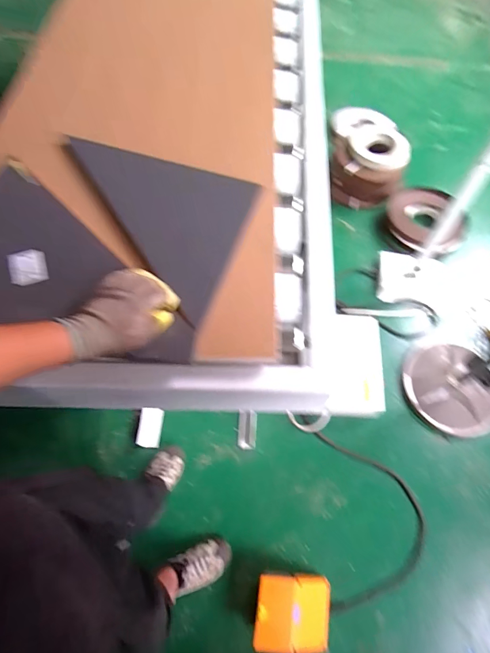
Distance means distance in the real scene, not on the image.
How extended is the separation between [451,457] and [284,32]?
1551 mm

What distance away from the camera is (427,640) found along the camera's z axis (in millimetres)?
1013

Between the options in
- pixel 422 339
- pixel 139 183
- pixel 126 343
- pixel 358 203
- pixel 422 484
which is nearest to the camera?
pixel 126 343

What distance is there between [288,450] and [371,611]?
0.56 meters

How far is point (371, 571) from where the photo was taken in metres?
1.14

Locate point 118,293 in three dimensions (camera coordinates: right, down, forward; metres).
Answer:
(-0.177, -0.046, 0.537)

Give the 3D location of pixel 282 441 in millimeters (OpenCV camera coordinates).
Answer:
(153, 454, 1357)

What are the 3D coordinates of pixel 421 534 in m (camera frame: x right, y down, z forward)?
(0.639, 0.754, 1.175)

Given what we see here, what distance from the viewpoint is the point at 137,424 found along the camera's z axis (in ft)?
4.52

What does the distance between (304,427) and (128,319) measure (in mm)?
1009

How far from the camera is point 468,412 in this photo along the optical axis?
132.0 centimetres

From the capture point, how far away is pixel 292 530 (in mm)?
1253

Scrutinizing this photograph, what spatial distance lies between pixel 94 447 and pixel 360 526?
1.02m

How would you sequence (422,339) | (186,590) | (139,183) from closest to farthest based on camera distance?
(139,183) → (186,590) → (422,339)

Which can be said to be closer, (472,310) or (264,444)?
(264,444)

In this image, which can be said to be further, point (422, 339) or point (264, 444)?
point (422, 339)

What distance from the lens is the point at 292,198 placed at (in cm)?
77.5

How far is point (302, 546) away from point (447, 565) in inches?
19.91

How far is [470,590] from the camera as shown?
105.2 cm

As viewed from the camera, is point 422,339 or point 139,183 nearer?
point 139,183

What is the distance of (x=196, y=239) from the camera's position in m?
0.86

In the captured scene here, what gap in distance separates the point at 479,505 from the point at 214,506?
0.99 meters

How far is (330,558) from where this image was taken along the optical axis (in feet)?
3.91
